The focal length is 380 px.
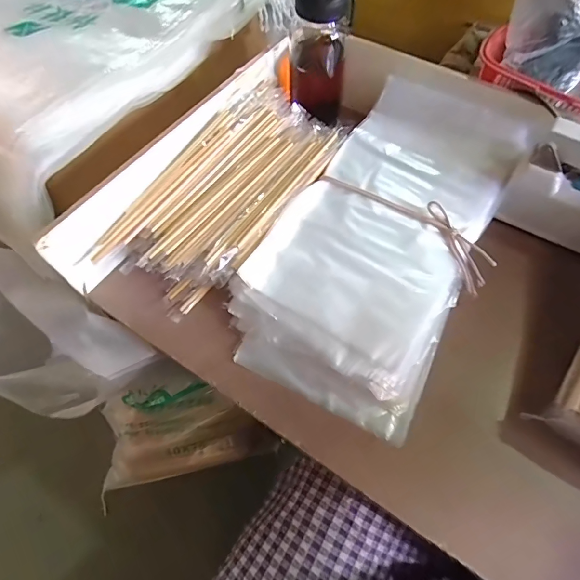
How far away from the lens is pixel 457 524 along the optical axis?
44.8 cm

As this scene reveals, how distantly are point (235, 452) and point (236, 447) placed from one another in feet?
0.040

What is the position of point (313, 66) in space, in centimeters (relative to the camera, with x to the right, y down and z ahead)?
(3.4, -32.5, 54.5)

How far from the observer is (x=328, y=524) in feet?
1.232

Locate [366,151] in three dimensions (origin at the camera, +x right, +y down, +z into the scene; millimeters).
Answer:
(106, -191, 520)

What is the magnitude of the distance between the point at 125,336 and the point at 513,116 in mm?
557

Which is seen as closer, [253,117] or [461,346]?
[461,346]

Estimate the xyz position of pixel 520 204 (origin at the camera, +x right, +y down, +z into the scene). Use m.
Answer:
(0.296, -0.109, 0.483)

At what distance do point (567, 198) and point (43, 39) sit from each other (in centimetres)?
73.0

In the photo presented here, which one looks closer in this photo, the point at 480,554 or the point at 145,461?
the point at 480,554

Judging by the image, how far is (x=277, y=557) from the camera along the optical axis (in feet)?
1.219

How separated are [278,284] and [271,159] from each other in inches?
7.10

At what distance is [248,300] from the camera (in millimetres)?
421

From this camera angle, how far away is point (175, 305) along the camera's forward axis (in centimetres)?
45.6

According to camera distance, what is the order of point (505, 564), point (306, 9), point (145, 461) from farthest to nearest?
point (145, 461)
point (306, 9)
point (505, 564)

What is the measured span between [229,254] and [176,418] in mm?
467

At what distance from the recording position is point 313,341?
401 millimetres

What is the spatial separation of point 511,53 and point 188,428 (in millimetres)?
820

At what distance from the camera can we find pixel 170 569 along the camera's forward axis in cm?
76.3

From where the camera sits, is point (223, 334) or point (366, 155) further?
point (366, 155)

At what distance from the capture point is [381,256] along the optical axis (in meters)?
0.442

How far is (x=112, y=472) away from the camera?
82.2cm

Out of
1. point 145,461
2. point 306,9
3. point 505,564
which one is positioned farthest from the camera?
point 145,461
